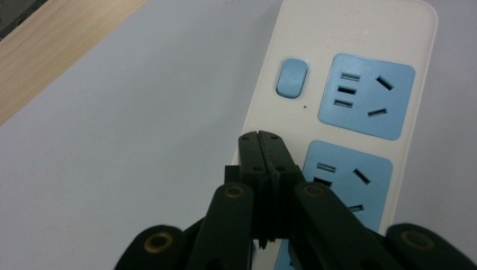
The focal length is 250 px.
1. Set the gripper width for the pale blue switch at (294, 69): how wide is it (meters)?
Approximately 0.011 meters
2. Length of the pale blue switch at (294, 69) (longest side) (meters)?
Approximately 0.019 meters
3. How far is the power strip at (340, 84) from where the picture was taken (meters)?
Approximately 0.110 meters
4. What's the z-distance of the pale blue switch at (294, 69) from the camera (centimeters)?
Approximately 11.5 centimeters
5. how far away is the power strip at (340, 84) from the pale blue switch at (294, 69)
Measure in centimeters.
Approximately 2.2 centimeters
